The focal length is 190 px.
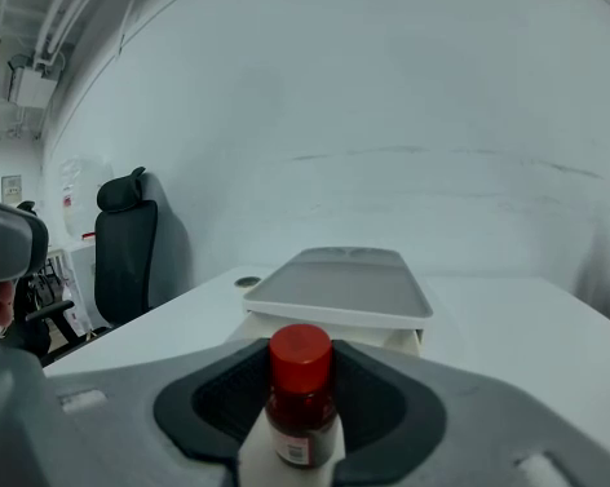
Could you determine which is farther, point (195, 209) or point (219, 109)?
point (195, 209)

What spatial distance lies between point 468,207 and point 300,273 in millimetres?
455

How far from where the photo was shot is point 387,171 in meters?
0.450

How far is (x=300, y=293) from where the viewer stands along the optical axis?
0.226 metres

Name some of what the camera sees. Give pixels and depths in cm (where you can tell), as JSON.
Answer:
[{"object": "pale label", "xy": [294, 443]}, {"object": "small dark-red bottle", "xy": [303, 414]}, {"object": "white box", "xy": [340, 328], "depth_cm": 18.7}, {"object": "round bright-red screw cap", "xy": [299, 355]}]

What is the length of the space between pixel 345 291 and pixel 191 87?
2.805ft

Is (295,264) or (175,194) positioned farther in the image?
(175,194)

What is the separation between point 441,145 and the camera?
0.395 m

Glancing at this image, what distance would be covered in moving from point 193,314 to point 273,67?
0.689 meters

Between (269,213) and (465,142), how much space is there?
56.7cm

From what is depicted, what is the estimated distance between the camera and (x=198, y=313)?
1.121ft

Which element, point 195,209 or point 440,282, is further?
point 195,209

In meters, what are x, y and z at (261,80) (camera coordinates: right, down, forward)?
(-0.130, -0.493, 0.479)

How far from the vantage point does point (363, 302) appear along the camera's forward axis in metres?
0.199

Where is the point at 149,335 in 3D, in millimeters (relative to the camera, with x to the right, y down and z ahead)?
(-265, 158, 262)

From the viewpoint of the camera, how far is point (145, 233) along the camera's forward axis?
61.0 centimetres

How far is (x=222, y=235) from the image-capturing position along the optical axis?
0.631m

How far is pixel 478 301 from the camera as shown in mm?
318
